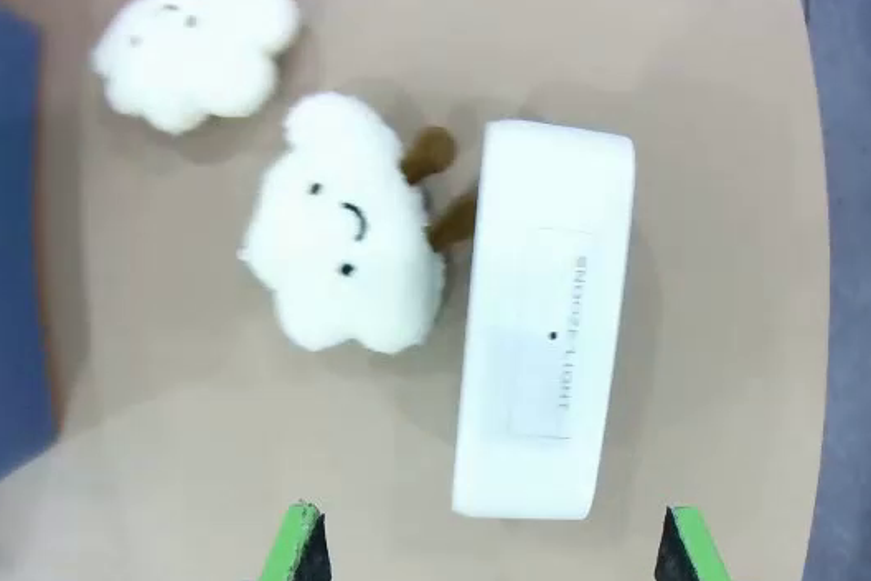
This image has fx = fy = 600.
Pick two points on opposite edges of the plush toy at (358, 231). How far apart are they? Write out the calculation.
Physical span ≈ 9.1 cm
Endpoints: (318, 349), (393, 130)
Span in the image = sqrt((393 - 318)^2 + (349 - 130)^2) = 231 px
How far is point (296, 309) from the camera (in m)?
0.23
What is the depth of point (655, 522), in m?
0.27
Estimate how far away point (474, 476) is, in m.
0.20
